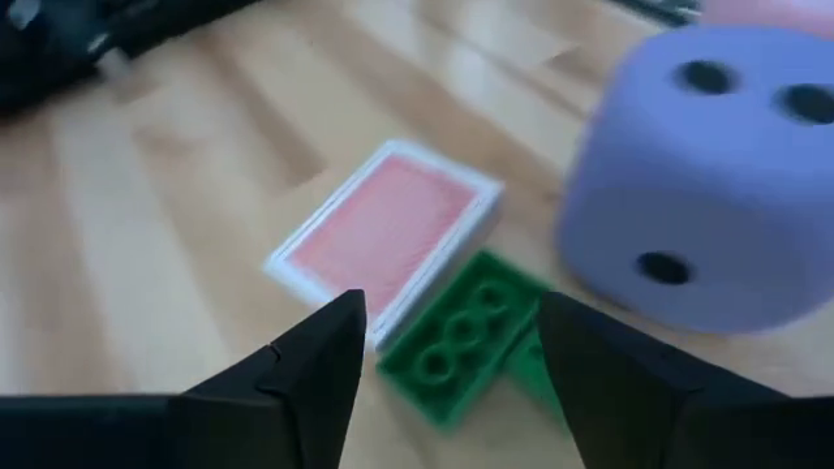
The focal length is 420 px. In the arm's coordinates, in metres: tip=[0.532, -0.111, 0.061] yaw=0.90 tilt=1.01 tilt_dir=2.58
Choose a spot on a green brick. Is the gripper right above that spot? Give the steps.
Green brick: at (464, 341)
Where the gripper would land: (473, 375)
Offset right in the picture ≈ -0.002 m
Offset up in the picture ≈ 0.012 m
Picture right, in the arm's axes = (cos(yaw), sin(yaw)) = (cos(0.90), sin(0.90)) = (0.622, 0.783)
Picture up, in the arm's axes = (-sin(yaw), cos(yaw)) = (-0.783, 0.622)
Move = offset right * picture right + offset up * picture up = -0.002 * (0.622, 0.783) + 0.012 * (-0.783, 0.622) = (-0.011, 0.006) m
Goal = tip + move = (0.532, -0.111) + (-0.011, 0.006) = (0.521, -0.105) m
Length of the move = sqrt((-0.011)^2 + 0.006^2) = 0.013 m
Lined up (within 0.02 m)? 0.013 < 0.02, so yes
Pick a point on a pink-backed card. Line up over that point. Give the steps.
Pink-backed card: at (390, 235)
Where the gripper would land: (473, 375)
Offset right in the picture ≈ -0.031 m
Offset up in the picture ≈ 0.061 m
Picture right, in the arm's axes = (cos(yaw), sin(yaw)) = (cos(0.90), sin(0.90)) = (0.622, 0.783)
Picture up, in the arm's axes = (-sin(yaw), cos(yaw)) = (-0.783, 0.622)
Move = offset right * picture right + offset up * picture up = -0.031 * (0.622, 0.783) + 0.061 * (-0.783, 0.622) = (-0.067, 0.014) m
Goal = tip + move = (0.532, -0.111) + (-0.067, 0.014) = (0.465, -0.097) m
Length of the move = sqrt((-0.067)^2 + 0.014^2) = 0.068 m
Lined up to begin with (within 0.02 m)? 0.068 >= 0.02, so no
